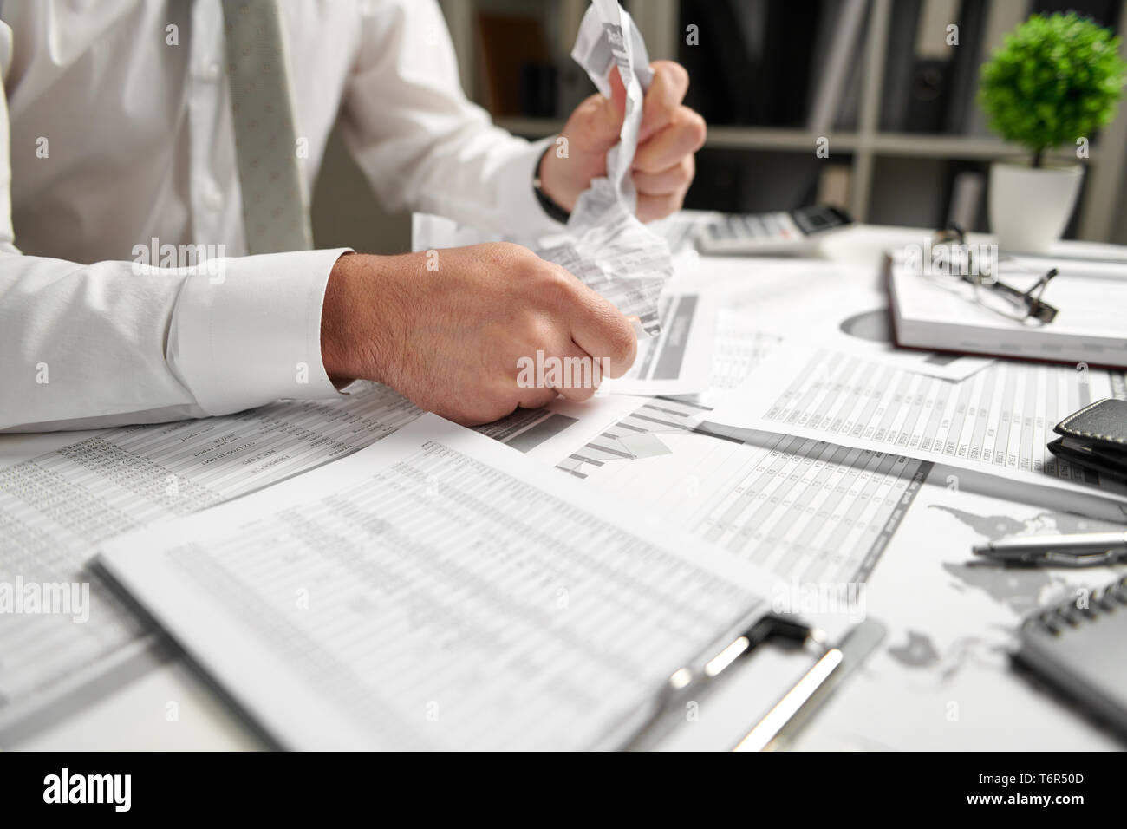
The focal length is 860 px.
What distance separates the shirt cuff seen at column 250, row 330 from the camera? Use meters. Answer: approximately 0.390 m
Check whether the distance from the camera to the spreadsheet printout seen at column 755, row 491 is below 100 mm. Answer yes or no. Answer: no
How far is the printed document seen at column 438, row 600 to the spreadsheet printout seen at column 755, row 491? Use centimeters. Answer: approximately 14.2 cm
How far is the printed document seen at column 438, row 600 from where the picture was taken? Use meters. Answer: approximately 0.275 m
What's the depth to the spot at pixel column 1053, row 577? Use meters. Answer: approximately 0.295 m
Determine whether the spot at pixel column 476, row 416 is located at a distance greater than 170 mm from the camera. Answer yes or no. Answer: yes
